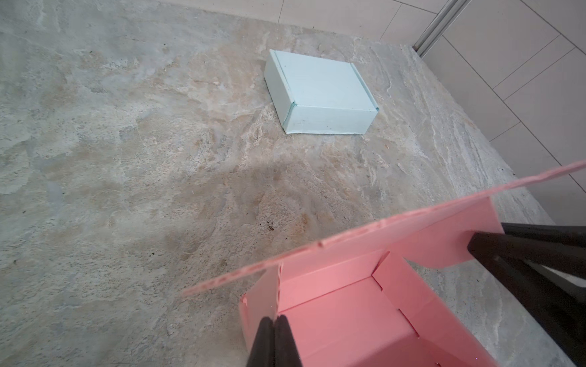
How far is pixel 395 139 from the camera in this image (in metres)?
0.42

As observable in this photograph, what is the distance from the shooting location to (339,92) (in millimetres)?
348

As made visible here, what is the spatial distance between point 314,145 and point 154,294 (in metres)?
0.26

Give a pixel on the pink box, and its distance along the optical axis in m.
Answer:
(342, 320), 0.212 m

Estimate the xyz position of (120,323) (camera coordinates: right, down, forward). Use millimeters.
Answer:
(-130, 99, 151)

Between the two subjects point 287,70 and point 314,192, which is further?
point 287,70

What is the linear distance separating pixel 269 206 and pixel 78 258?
174mm

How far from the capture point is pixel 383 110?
0.46 m

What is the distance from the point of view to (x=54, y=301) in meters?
0.14

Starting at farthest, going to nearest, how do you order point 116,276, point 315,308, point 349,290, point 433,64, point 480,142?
point 433,64
point 480,142
point 349,290
point 315,308
point 116,276

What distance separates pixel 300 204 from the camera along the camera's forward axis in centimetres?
27.1

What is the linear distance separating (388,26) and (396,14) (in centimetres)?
2.6

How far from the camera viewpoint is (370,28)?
61.8 cm

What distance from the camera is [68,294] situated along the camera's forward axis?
0.15 m

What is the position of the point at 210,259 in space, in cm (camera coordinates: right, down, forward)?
(-7.8, 6.7, 19.9)

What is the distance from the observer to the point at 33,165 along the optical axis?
0.18 metres

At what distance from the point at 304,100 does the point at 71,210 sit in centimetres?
27.1
